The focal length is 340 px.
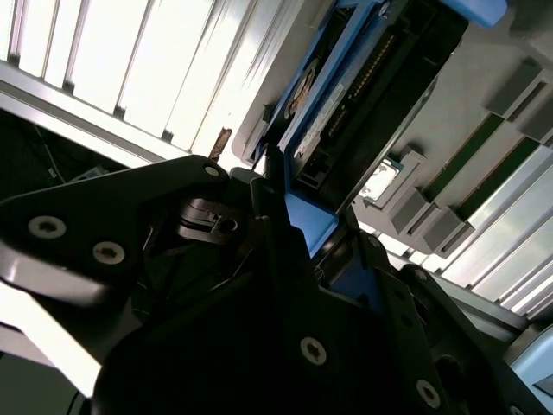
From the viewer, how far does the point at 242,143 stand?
0.267 meters

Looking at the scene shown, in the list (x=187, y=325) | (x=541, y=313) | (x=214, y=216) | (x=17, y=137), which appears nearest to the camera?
(x=187, y=325)

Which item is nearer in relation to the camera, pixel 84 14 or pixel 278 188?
pixel 278 188

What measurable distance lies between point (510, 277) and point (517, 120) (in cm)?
16.6

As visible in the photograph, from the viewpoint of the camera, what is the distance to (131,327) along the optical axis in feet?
0.215

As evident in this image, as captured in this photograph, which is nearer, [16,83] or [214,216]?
[214,216]

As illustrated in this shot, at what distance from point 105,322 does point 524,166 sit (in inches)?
12.66

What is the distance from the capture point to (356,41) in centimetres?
12.4

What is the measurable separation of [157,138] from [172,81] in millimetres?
47

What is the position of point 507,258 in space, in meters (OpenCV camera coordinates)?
(0.221, 0.050, 0.321)

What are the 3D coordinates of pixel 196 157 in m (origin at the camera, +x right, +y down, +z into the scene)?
(-0.026, -0.016, 0.111)

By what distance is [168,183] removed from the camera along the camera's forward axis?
0.308 ft

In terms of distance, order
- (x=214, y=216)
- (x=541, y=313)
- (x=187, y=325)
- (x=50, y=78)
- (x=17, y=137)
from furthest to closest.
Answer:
(x=17, y=137) > (x=541, y=313) > (x=50, y=78) > (x=214, y=216) > (x=187, y=325)

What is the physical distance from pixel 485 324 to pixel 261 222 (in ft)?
1.221

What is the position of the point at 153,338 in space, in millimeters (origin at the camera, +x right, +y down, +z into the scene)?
(-22, 23, 60)

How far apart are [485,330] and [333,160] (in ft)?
1.160

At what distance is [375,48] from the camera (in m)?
0.110

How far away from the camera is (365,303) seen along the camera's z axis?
94mm

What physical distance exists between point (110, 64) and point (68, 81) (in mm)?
36

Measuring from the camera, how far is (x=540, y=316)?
0.353m

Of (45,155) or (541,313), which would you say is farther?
(45,155)

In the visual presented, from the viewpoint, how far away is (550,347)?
32.7cm

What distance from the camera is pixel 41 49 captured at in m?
0.243
